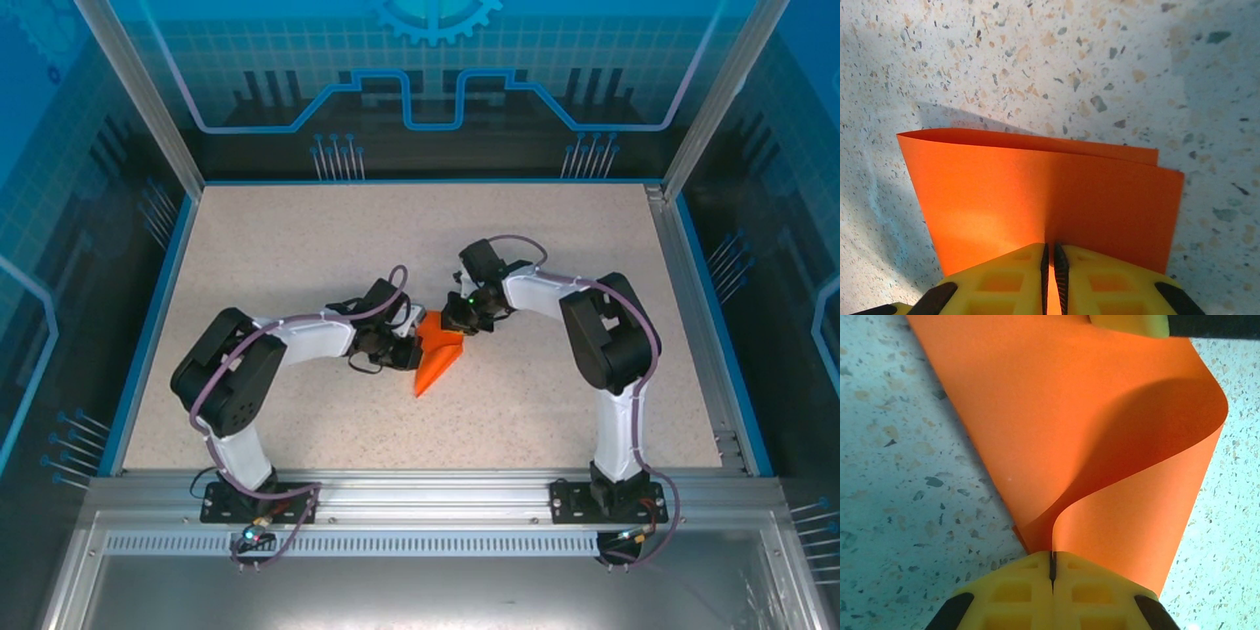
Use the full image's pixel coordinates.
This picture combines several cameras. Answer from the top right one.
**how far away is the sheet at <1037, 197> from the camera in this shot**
Approx. 8.2 centimetres.

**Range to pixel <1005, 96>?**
Approx. 8.3 centimetres.

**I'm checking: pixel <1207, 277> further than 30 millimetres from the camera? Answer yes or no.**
Yes.

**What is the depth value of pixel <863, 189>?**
Approx. 16.7 centimetres.

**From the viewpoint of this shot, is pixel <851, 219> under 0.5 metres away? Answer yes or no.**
Yes.

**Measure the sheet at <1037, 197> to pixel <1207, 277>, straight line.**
Approx. 5.2 centimetres.

